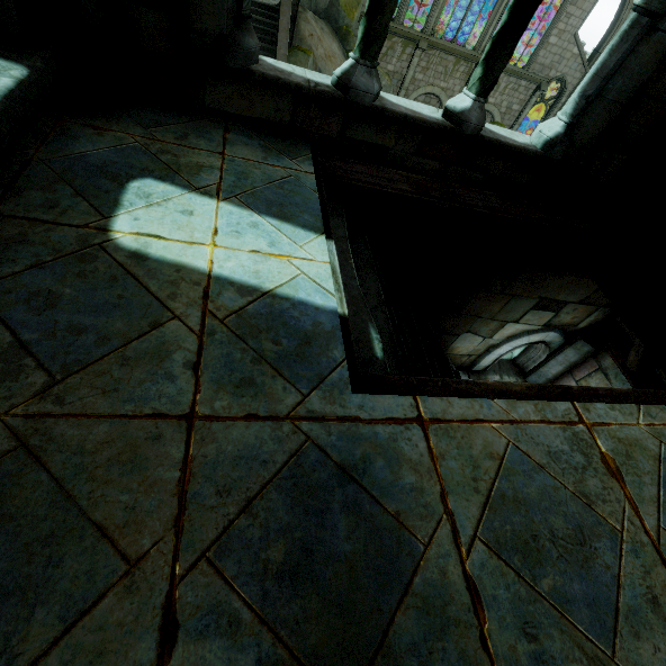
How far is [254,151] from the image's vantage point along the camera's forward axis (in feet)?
8.33

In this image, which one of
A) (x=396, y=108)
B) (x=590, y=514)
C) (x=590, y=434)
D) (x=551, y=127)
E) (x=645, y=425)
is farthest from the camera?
(x=551, y=127)

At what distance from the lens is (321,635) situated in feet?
3.36

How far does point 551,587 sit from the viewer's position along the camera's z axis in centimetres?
130

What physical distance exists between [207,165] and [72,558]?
2117 millimetres

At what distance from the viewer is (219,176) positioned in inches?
87.8

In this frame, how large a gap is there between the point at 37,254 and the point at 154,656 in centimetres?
152

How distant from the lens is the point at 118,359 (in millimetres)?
1328

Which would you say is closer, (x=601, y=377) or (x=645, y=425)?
(x=645, y=425)

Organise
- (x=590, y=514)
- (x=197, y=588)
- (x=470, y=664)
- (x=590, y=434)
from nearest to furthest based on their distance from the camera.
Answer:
(x=197, y=588)
(x=470, y=664)
(x=590, y=514)
(x=590, y=434)

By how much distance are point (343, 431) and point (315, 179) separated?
1.90m

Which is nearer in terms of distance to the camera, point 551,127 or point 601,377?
point 551,127

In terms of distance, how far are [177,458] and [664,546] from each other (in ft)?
6.58

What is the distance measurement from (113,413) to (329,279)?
3.87ft

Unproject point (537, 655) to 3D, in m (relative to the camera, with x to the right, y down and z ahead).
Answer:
(0.64, 1.02, 1.16)

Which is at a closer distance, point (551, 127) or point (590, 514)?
point (590, 514)

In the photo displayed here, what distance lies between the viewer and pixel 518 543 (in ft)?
4.48

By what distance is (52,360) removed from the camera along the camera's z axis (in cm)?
125

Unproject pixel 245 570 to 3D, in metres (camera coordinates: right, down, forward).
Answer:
(-0.26, 0.70, 1.06)

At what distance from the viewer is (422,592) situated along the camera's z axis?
117 centimetres

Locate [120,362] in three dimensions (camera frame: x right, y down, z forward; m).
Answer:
(-0.79, 0.11, 1.32)

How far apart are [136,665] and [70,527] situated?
392 millimetres

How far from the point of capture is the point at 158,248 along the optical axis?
5.64ft
